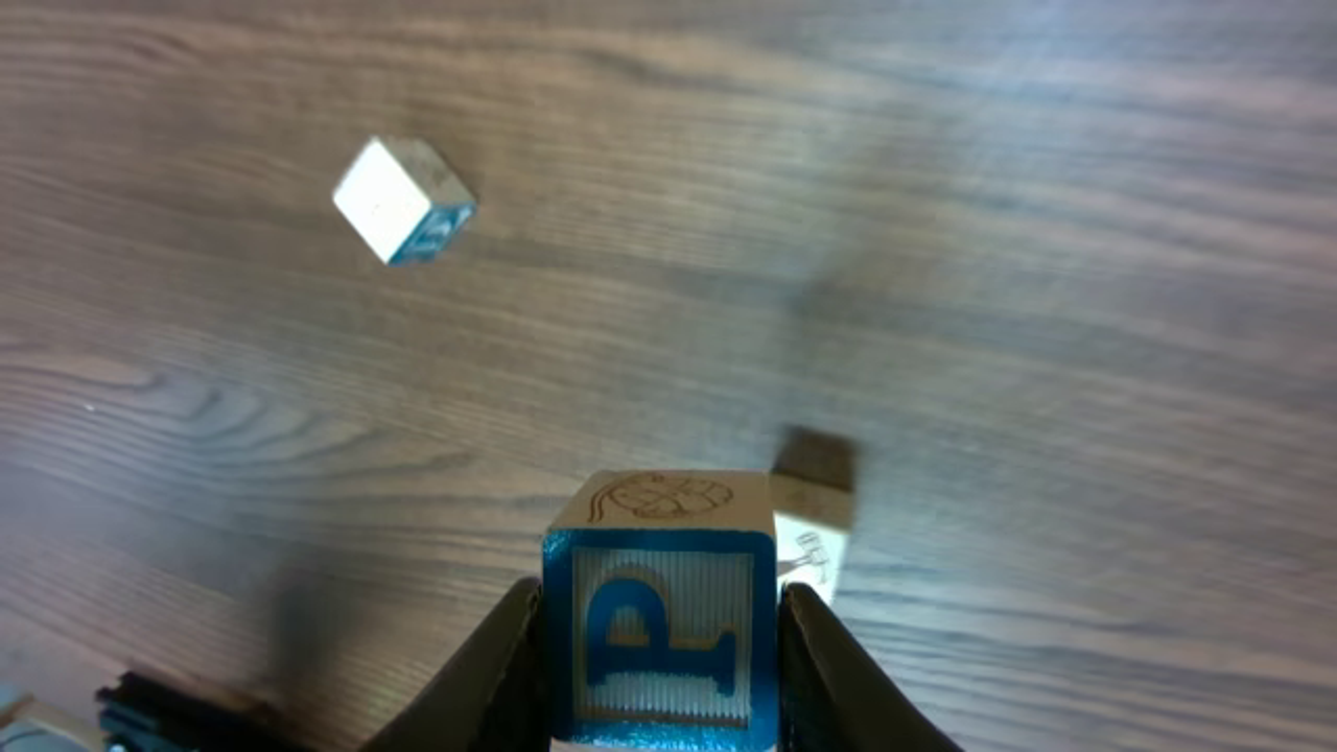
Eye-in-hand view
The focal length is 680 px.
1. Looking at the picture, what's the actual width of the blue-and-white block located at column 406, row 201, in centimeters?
It's about 4.1 cm across.
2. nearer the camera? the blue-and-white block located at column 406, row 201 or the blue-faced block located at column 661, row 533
Closer: the blue-faced block
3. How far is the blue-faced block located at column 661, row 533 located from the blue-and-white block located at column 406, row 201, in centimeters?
roughly 18.3 cm
